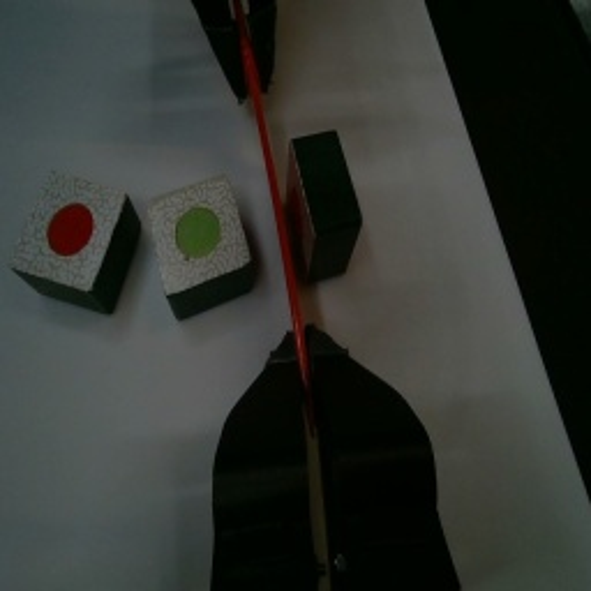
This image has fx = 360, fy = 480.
How far away from the viewer does the point at [379, 308] sit?
15.7 cm
Compute the depth of the point at [504, 495] in camera coordinates.
13.9 cm
how about the dark block at [326, 206], is it farther than 20 cm from the camera
(Y/N)
N
Depth reading at the point at [571, 520]?
13.9 cm
The point at [116, 358] — depth?
14.4 cm
Is the point at [160, 257] less than 27 cm away from where the picture was taken? (Y/N)
Y
Now determine: the point at [532, 388] or the point at [502, 144], which is farther from the camera?
The point at [502, 144]
